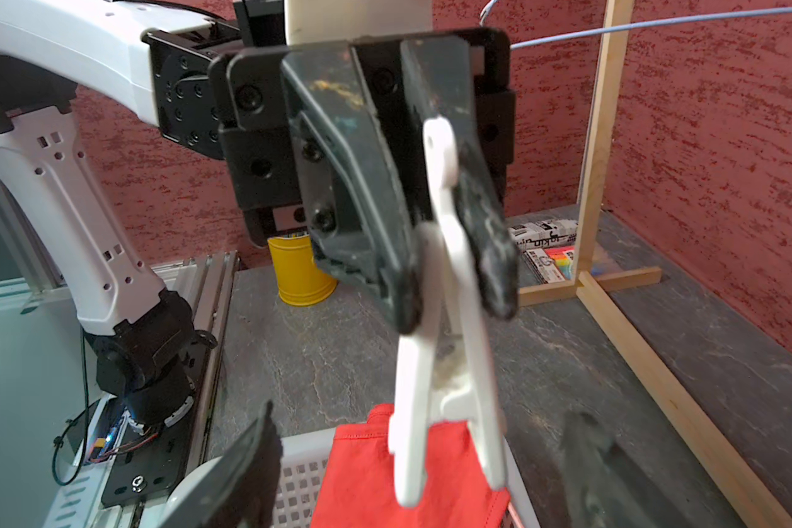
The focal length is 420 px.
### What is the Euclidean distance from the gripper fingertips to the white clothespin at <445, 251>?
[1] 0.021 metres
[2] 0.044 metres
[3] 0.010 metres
[2]

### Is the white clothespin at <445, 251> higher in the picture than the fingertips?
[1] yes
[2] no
[1]

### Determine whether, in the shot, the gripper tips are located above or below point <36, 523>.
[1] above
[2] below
[1]

